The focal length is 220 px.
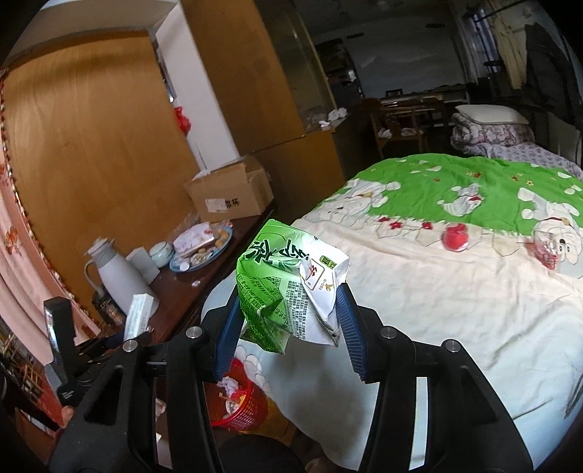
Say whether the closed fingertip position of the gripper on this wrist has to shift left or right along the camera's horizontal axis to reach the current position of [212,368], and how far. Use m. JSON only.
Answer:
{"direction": "left", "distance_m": 0.028}

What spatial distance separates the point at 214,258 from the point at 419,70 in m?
3.999

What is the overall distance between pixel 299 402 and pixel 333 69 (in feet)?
14.397

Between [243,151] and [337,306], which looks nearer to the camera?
[337,306]

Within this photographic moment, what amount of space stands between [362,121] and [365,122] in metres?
0.041

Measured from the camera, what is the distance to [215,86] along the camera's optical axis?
0.995 metres

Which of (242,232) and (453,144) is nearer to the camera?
(242,232)

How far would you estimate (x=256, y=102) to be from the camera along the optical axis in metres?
0.987

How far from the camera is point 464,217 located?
14.66 inches

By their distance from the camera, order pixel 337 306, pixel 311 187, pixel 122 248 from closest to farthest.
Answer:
pixel 337 306 → pixel 122 248 → pixel 311 187

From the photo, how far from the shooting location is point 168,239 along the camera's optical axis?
41.11 inches

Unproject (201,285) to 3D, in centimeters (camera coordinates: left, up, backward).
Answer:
(31.3, -18.5, -70.6)

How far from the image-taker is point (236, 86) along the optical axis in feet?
3.162

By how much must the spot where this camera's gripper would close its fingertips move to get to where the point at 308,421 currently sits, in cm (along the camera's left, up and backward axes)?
(-1.8, -19.7, -7.3)

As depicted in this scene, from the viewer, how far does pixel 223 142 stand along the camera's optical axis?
3.876 ft

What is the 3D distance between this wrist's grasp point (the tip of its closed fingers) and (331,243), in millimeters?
353

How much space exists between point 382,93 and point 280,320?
4009mm

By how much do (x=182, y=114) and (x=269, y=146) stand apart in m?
0.614

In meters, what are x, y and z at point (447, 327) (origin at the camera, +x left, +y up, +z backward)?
(-0.202, -0.125, -0.222)

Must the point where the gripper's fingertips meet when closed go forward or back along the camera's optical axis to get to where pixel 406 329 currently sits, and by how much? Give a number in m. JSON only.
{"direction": "forward", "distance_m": 0.121}

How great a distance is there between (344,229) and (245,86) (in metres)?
0.948

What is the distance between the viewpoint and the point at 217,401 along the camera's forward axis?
50.5cm

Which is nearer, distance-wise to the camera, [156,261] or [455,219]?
[455,219]

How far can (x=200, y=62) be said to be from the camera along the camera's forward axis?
919 millimetres

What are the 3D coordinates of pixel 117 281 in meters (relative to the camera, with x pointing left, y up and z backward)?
(0.558, -0.158, -0.539)

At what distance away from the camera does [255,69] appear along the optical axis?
88.0 centimetres

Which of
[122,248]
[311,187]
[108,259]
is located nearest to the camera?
[108,259]
